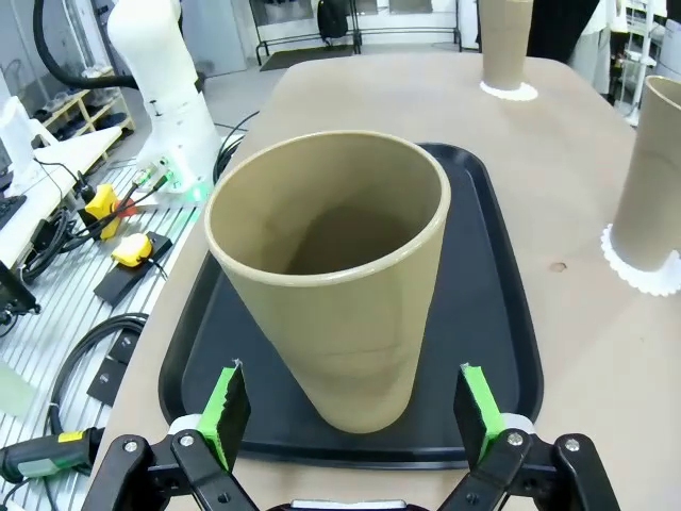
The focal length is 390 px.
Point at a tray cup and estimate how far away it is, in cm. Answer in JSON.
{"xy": [325, 226], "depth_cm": 19.0}
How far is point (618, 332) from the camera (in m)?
0.24
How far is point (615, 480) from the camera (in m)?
0.17
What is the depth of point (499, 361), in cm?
24.2
